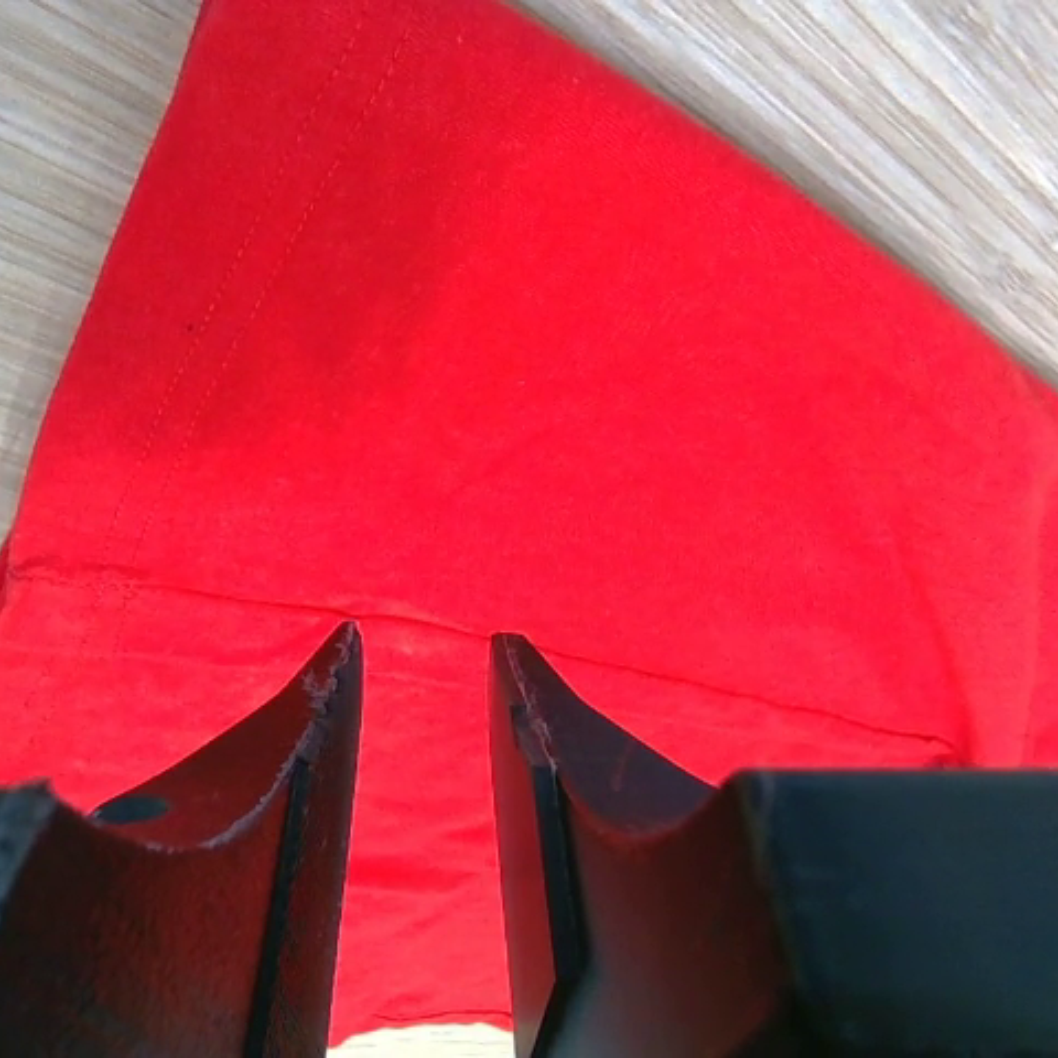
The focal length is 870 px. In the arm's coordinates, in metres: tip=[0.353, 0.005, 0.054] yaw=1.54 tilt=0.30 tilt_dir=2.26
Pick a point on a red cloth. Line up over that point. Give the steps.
Red cloth: at (459, 351)
Going straight down, the gripper lands at: (386, 501)
Offset right in the image ≈ 0.015 m
Offset up in the image ≈ 0.032 m
Image right, in the arm's axes = (cos(yaw), sin(yaw)) = (cos(1.54), sin(1.54)) = (0.031, 1.000)
Image up, in the arm's axes = (-sin(yaw), cos(yaw)) = (-1.000, 0.031)
Move = offset right * image right + offset up * image up = 0.015 * (0.031, 1.000) + 0.032 * (-1.000, 0.031) = (-0.032, 0.016) m
Goal = tip + move = (0.353, 0.005) + (-0.032, 0.016) = (0.321, 0.021) m
Distance to move = sqrt((-0.032)^2 + 0.016^2) = 0.036 m
Lined up already (within 0.02 m)? 0.036 >= 0.02, so no
